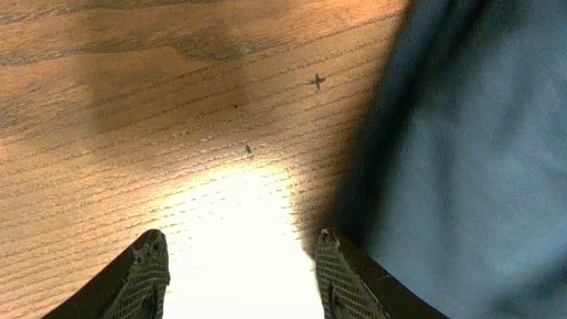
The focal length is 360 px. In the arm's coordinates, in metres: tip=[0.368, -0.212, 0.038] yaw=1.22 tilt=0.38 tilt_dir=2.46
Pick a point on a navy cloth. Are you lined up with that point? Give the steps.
Navy cloth: at (464, 206)
Spot straight below the gripper: (225, 196)
Gap right in the image ≈ 0.096 m
Gap up in the image ≈ -0.004 m
Image right, in the arm's axes = (cos(yaw), sin(yaw)) = (cos(1.22), sin(1.22)) = (0.344, 0.939)
Image up, in the arm's axes = (-sin(yaw), cos(yaw)) = (-0.939, 0.344)
Move = gap right × image right + gap up × image up = 0.096 × (0.344, 0.939) + (-0.004) × (-0.939, 0.344) = (0.037, 0.089) m
Goal = tip + move = (0.368, -0.212) + (0.037, 0.089) = (0.405, -0.123) m
Length of the move = √(0.037² + 0.089²) = 0.096 m
Lined up (within 0.02 m)? 0.096 ≥ 0.02, so no
